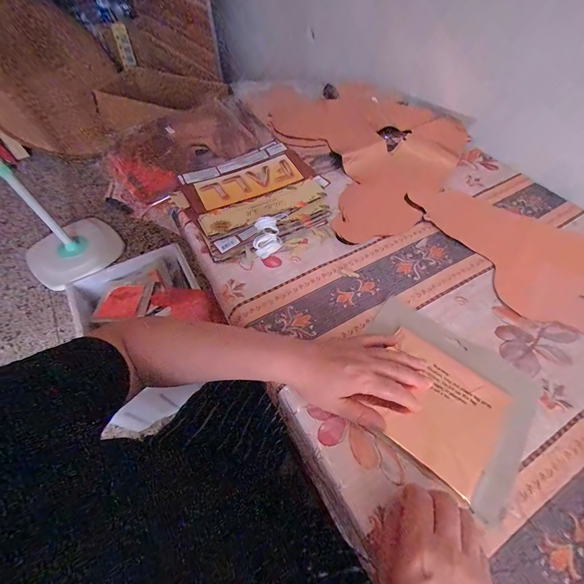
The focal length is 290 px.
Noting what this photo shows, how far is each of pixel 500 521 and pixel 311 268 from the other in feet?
1.095

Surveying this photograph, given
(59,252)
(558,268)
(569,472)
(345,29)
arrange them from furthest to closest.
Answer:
(59,252) > (345,29) > (558,268) > (569,472)

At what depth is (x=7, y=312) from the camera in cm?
111.8

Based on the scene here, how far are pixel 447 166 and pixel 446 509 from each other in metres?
0.533

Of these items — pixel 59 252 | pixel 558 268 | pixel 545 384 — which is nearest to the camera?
pixel 545 384

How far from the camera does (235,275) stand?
41.7 cm

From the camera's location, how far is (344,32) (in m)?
0.636

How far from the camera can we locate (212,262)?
432 millimetres

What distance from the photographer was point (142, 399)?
2.595ft

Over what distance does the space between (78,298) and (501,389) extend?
138.8 centimetres

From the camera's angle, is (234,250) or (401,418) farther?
(234,250)

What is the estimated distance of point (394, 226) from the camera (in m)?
0.465

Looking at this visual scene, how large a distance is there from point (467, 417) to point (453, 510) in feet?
0.338

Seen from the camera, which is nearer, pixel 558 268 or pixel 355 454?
pixel 355 454

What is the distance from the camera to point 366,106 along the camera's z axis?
2.124ft

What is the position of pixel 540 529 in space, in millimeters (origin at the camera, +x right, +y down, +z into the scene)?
(226, 216, 260)

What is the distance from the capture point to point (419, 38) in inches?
22.59

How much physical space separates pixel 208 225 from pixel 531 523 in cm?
48.8

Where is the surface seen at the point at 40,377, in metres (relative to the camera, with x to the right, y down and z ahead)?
(-0.251, 0.086, 0.286)

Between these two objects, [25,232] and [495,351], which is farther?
[25,232]

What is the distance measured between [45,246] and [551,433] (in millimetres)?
1642

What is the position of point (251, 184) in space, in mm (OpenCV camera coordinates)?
(-65, -174, 464)

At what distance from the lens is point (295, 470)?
0.453 meters
